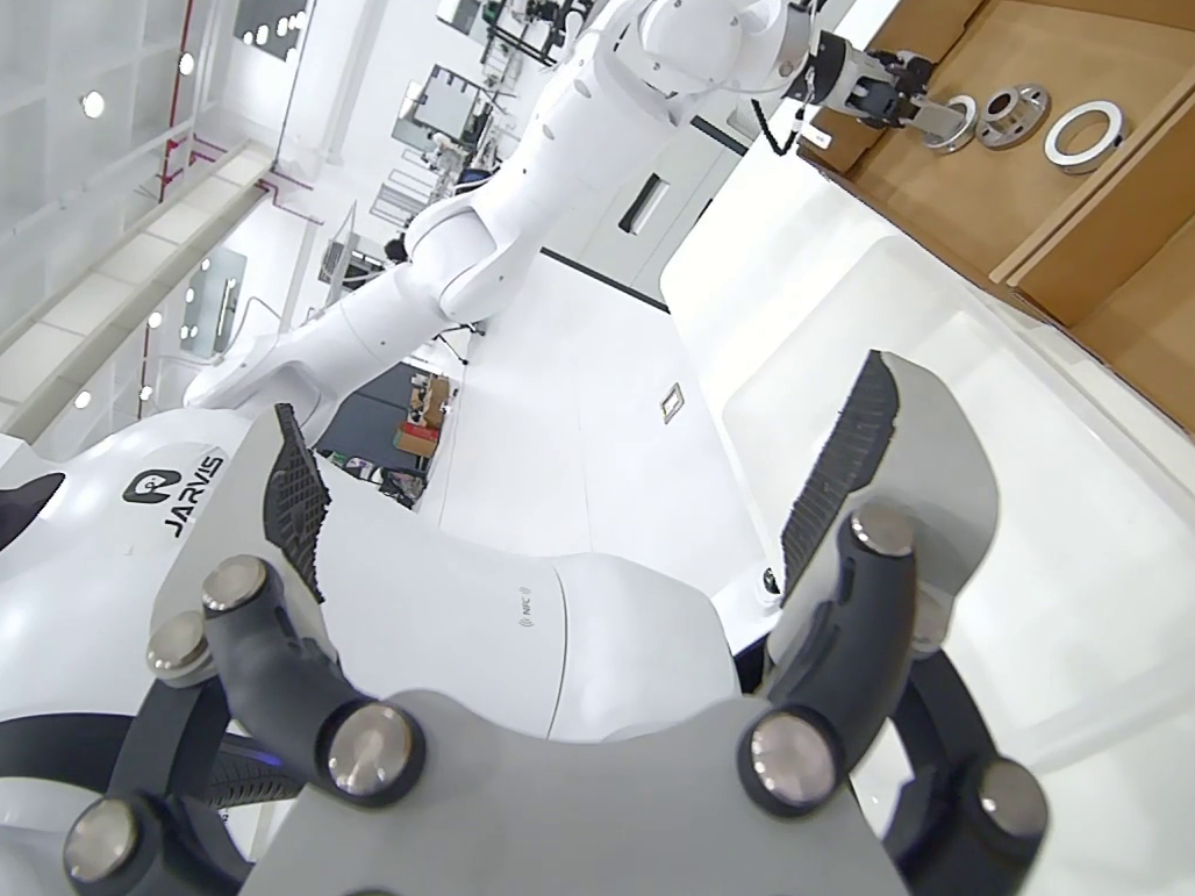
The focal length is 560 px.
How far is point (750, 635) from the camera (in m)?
0.904
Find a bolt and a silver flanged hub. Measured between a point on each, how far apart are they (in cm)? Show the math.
Bolt: at (101, 839), depth ≈ 5.7 cm
Silver flanged hub: at (1016, 110), depth ≈ 41.4 cm
Offset across the image ≈ 47.4 cm
Depth offset = 41.4 - 5.7 = 35.7 cm
Total distance = √(offset across the image² + depth offset²) = √(47.4² + 35.7²) = 59.3 cm
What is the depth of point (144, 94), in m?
5.123
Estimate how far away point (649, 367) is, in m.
2.681
